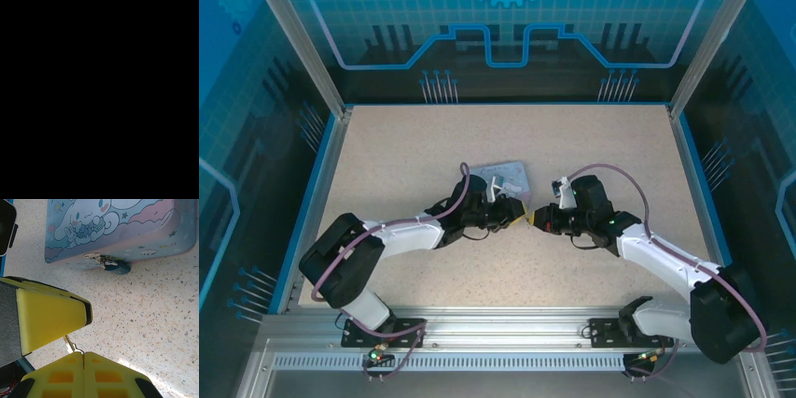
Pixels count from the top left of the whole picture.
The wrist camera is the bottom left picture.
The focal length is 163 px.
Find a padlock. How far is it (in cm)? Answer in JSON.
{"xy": [116, 266], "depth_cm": 20.0}
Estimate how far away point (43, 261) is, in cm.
39.3
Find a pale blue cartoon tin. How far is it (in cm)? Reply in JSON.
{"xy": [122, 223], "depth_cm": 14.0}
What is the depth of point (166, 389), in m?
0.175
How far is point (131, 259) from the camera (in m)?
0.199
